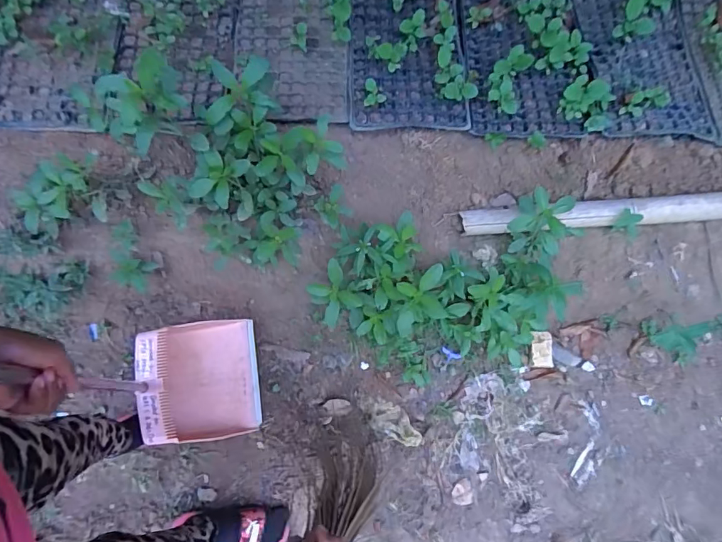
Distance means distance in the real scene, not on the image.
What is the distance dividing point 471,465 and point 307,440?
16.60 inches

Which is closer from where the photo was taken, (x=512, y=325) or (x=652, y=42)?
(x=512, y=325)

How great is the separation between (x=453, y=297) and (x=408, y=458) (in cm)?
44.0

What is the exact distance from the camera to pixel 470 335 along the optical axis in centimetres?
113.7

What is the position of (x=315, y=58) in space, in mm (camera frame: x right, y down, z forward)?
(-113, -520, 1177)

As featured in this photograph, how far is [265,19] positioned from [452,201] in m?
0.66

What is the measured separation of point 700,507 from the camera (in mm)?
1208

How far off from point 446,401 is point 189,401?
2.123 ft

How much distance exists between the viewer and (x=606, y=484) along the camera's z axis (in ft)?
4.03

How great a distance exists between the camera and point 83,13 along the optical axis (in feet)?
3.95

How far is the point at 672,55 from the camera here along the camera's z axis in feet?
4.08

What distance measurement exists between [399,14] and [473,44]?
0.21m

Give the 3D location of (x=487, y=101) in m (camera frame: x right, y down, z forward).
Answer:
(0.299, -0.400, 1.137)

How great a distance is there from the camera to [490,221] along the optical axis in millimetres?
1110

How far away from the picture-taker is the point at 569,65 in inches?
46.27

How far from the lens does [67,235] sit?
3.752ft

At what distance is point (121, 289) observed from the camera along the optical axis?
120.7cm

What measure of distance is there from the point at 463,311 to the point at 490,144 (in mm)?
397

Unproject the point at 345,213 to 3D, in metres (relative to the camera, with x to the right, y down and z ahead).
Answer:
(-0.035, -0.127, 1.067)
